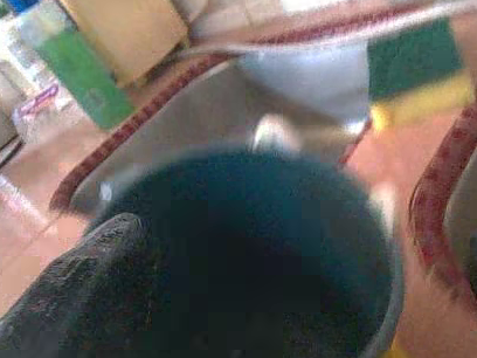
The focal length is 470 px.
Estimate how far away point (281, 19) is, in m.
0.638
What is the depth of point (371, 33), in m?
0.473
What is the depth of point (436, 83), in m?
0.301
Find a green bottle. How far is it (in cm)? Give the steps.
Location: (47, 31)
Endpoints: (58, 77), (92, 51)
Size in pixels = √((92 − 58)² + (77 − 51)²) = 43 px
Actual size ≈ 5.5 cm
Distance = focal length × actual size ÷ size in pixels = 470 × 5.5 ÷ 43 = 60.1 cm
